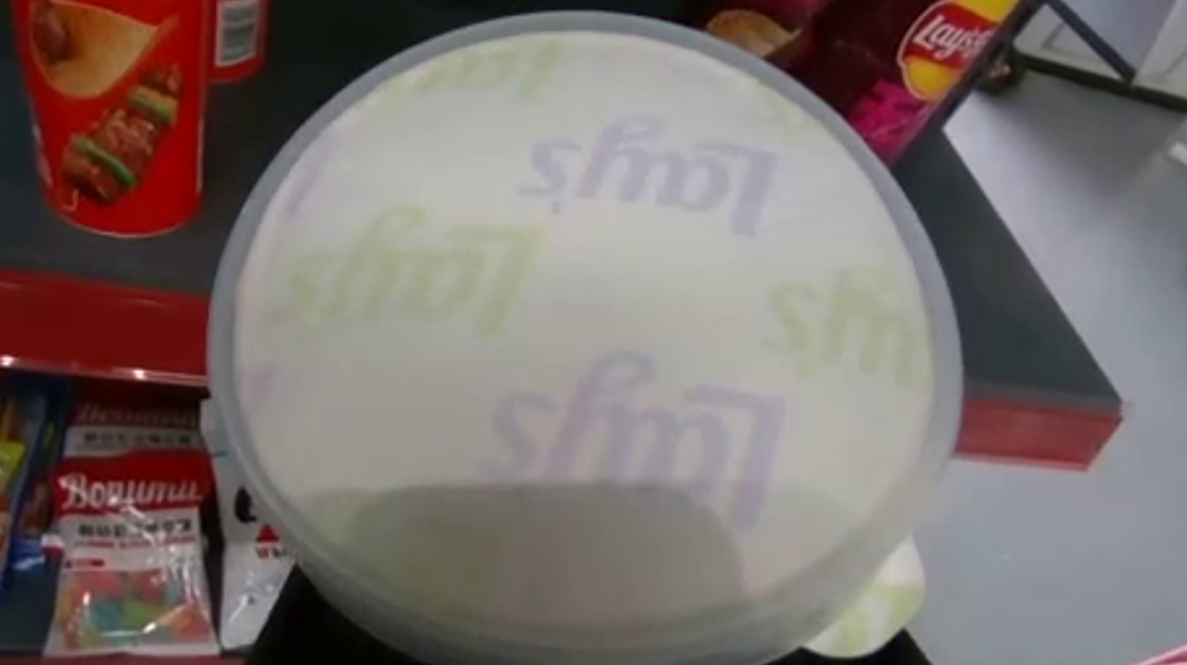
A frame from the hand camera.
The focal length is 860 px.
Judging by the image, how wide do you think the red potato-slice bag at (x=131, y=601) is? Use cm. about 10.7 cm
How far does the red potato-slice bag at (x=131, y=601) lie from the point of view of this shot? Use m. about 0.690 m
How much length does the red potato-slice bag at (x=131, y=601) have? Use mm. about 165 mm
